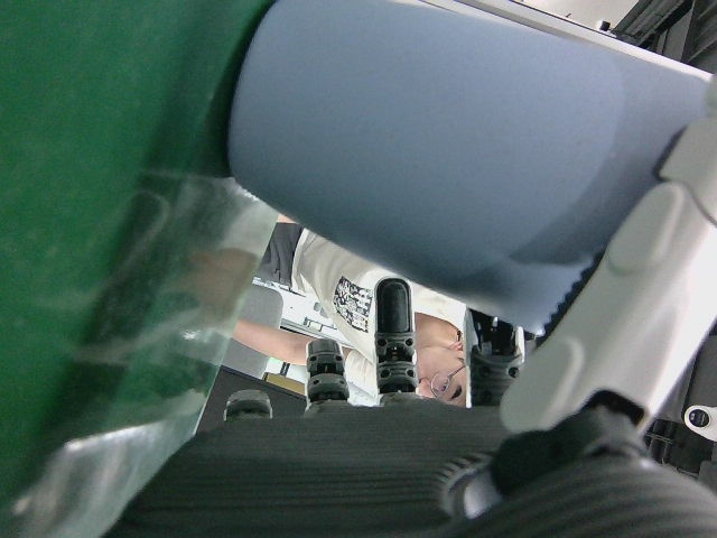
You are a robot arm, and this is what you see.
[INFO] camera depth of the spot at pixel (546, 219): 122 mm.
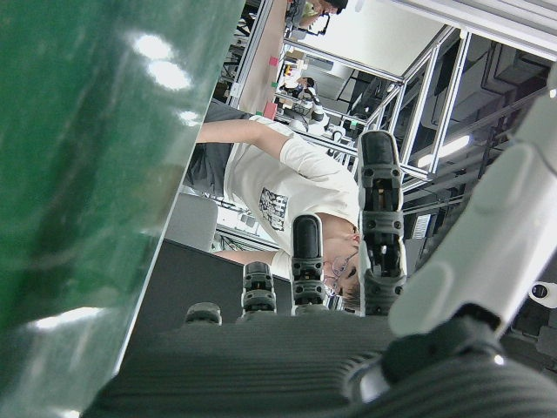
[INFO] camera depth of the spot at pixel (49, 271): 108 mm.
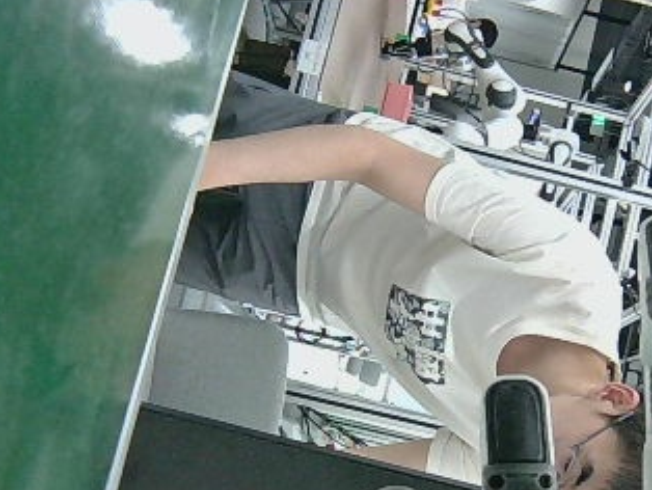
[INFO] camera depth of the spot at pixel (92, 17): 155 mm.
